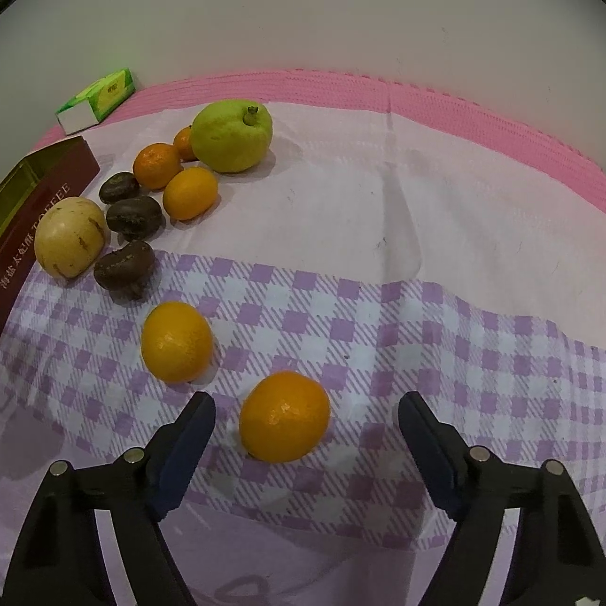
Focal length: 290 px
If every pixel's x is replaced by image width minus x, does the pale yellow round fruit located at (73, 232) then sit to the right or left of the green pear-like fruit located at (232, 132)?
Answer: Right
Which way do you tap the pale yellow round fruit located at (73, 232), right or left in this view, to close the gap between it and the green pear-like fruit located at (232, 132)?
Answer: Right
